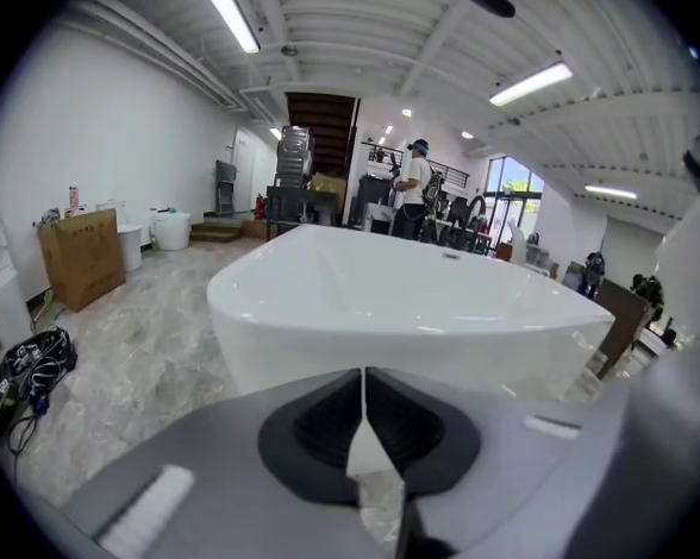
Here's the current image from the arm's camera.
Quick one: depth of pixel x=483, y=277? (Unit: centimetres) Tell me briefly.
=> Pixel x=483, y=277 sits 86 centimeters from the camera.
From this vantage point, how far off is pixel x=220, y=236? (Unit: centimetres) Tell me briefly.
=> Pixel x=220, y=236 lies at roughly 236 centimeters from the camera.
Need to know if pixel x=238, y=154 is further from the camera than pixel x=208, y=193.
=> Yes.
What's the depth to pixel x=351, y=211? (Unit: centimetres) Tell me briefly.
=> Pixel x=351, y=211 has a depth from the camera of 311 centimeters.
